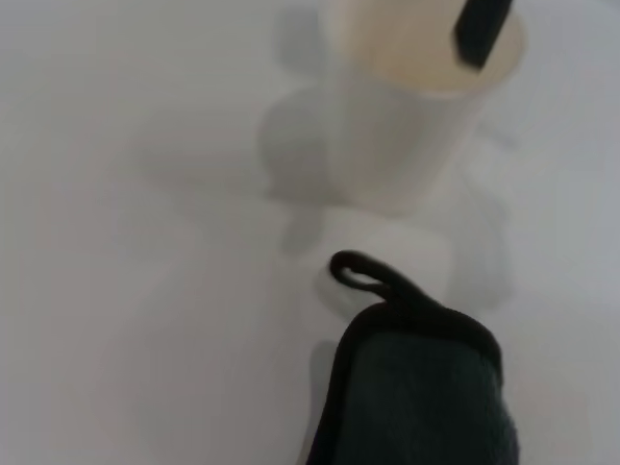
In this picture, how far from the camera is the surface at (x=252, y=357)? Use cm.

22.9 cm.

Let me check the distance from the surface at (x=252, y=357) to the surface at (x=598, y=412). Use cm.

12.6 cm.

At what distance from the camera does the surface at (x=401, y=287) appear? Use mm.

250 mm.

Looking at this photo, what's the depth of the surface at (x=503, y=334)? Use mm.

244 mm.

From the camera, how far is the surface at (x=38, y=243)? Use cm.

24.6 cm.

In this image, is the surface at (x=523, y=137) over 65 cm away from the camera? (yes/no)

No.

